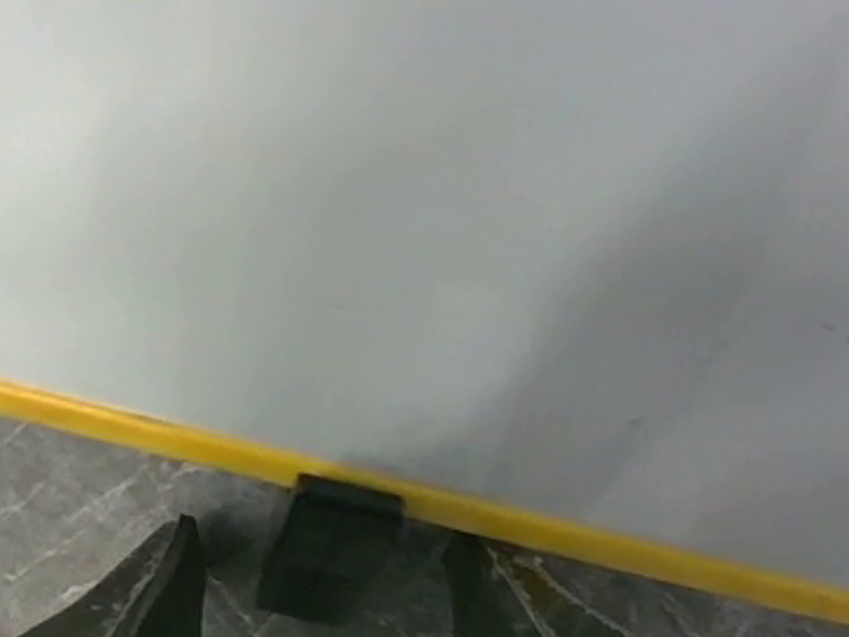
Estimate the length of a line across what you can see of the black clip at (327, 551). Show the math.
Actual span ≈ 1.5 cm
Opposite edges: (281, 531), (375, 573)
Span in pixels = √((375 − 281)² + (573 − 531)²) = 103 px
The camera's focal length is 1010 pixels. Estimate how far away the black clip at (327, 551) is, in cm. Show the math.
Depth = focal length × actual span / span in pixels = 1010 × 1.5 / 103 = 14.7 cm
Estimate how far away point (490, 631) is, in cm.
10.7
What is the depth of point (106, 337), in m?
0.145
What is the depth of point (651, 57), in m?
0.133
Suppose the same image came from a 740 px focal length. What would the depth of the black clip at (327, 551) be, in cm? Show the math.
Depth = focal length × actual span / span in pixels = 740 × 1.5 / 103 = 10.8 cm
